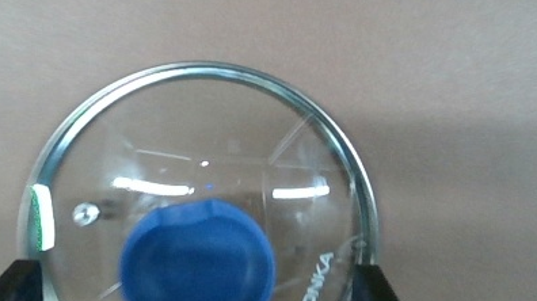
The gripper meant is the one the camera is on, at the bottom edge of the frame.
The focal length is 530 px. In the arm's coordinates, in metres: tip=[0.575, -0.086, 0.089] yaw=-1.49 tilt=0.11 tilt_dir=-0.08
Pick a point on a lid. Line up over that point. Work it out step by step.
Lid: pixel (201, 171)
Where the gripper would land: (203, 251)
Error right in the image ~ -0.002 m
Error up in the image ~ 0.027 m
Image right, in the arm's axes = (cos(yaw), sin(yaw)) = (cos(-1.49), sin(-1.49)) = (0.081, -0.997)
Image up, in the arm's axes = (-sin(yaw), cos(yaw)) = (0.997, 0.081)
Move = error right * image right + error up * image up = -0.002 * (0.081, -0.997) + 0.027 * (0.997, 0.081) = (0.027, 0.004) m
New position = tip + move = (0.575, -0.086) + (0.027, 0.004) = (0.602, -0.082) m
Length of the move = sqrt(0.027**2 + 0.004**2) = 0.027 m
Lined up before the move (within 0.02 m)? 0.027 >= 0.02, so no
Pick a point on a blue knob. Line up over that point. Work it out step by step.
Blue knob: pixel (198, 274)
Where the gripper would land: (203, 251)
Error right in the image ~ -0.002 m
Error up in the image ~ -0.009 m
Image right, in the arm's axes = (cos(yaw), sin(yaw)) = (cos(-1.49), sin(-1.49)) = (0.081, -0.997)
Image up, in the arm's axes = (-sin(yaw), cos(yaw)) = (0.997, 0.081)
Move = error right * image right + error up * image up = -0.002 * (0.081, -0.997) + (-0.009) * (0.997, 0.081) = (-0.009, 0.001) m
New position = tip + move = (0.575, -0.086) + (-0.009, 0.001) = (0.566, -0.085) m
Length of the move = sqrt((-0.009)**2 + 0.001**2) = 0.009 m
Lined up before the move (within 0.02 m)? 0.009 < 0.02, so yes
